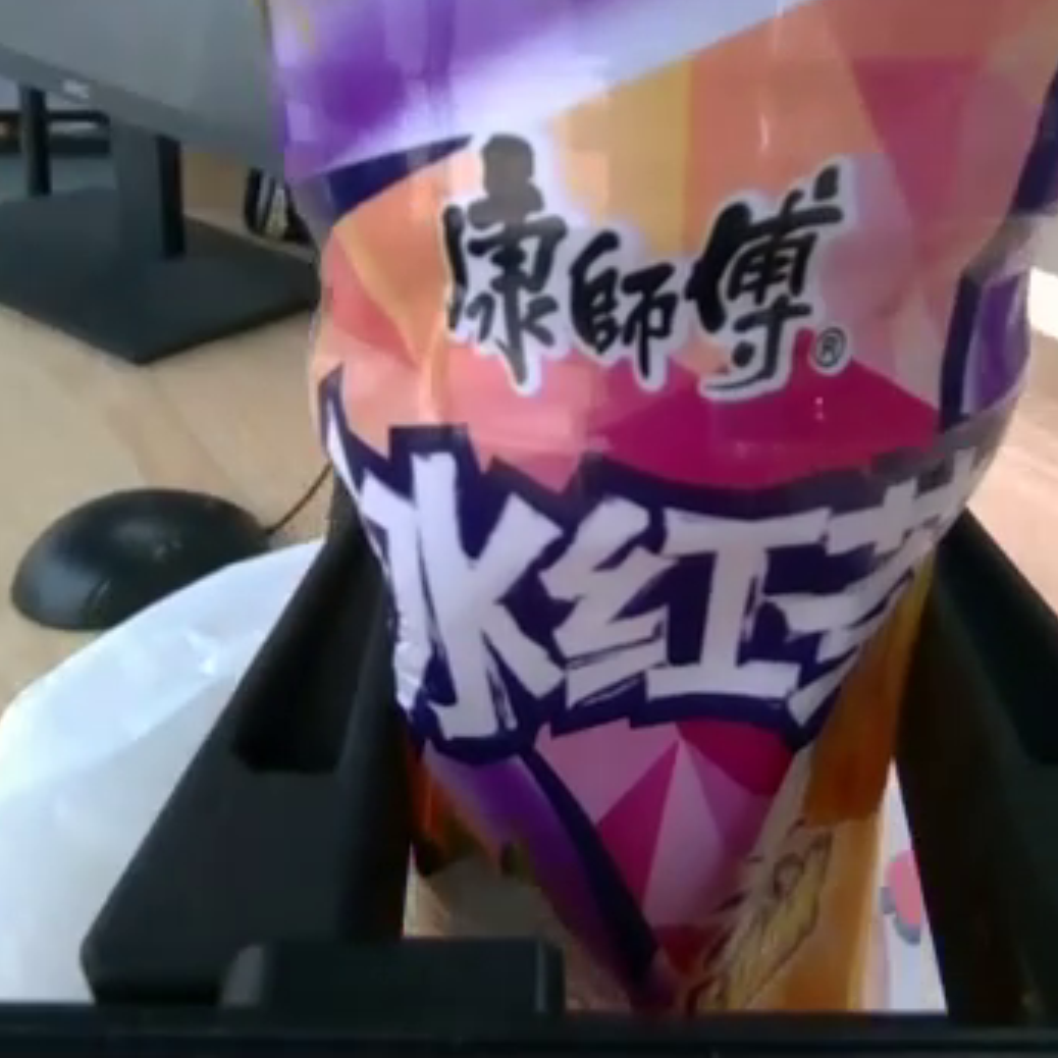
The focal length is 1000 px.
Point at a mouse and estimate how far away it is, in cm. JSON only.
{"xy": [145, 539], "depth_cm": 35.3}
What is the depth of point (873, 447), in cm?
7.0
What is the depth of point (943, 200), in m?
0.06
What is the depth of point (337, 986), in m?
0.06
